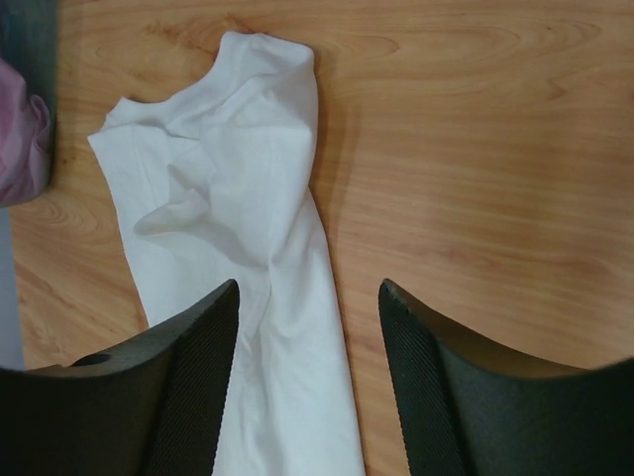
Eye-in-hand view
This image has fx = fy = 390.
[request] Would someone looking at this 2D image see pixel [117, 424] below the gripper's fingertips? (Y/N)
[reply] Y.
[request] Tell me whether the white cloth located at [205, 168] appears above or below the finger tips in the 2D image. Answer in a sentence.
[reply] In the 2D image, the white cloth located at [205, 168] is above the finger tips.
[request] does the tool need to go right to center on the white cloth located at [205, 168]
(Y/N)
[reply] N
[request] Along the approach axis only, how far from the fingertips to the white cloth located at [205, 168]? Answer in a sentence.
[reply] The forward distance from the fingertips along the gripper's axis to the white cloth located at [205, 168] is 0.161 m.
